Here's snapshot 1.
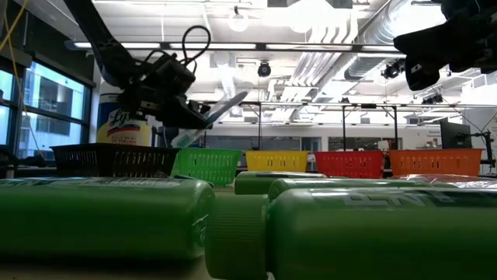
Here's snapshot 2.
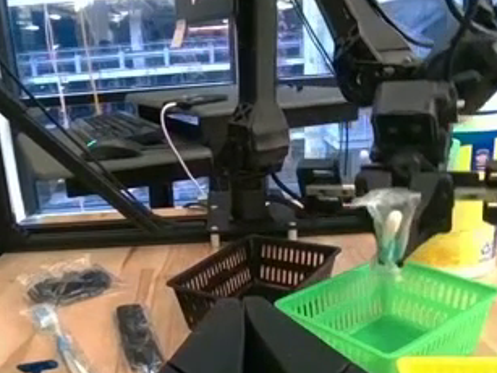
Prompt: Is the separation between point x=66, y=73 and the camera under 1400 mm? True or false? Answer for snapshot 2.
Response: false

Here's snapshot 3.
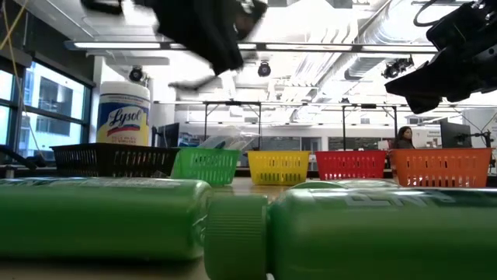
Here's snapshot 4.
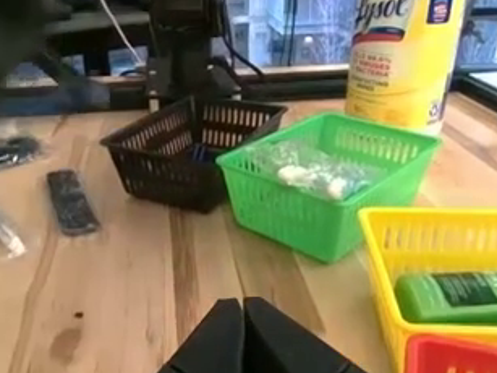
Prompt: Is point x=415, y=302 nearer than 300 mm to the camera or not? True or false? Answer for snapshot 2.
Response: false

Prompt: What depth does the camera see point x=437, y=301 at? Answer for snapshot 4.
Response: 299 mm

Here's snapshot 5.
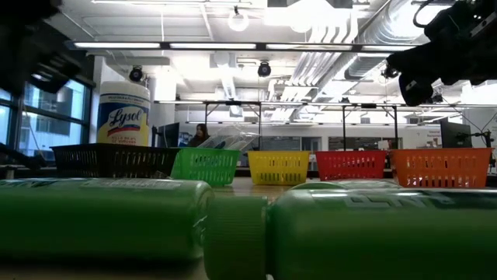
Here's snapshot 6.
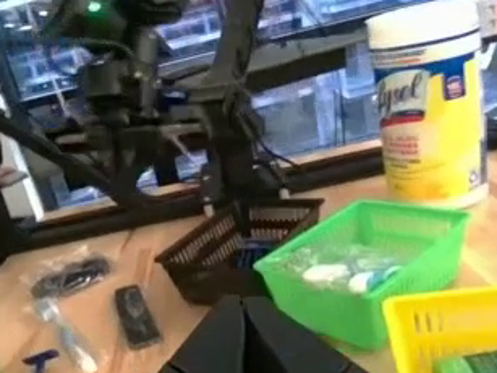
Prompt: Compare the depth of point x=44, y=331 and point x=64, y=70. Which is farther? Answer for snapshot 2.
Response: point x=64, y=70

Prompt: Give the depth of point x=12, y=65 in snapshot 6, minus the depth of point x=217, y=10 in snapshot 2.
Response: 2145 mm

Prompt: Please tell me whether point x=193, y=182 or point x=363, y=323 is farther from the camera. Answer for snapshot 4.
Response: point x=193, y=182

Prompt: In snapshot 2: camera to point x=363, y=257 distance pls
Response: 660 mm

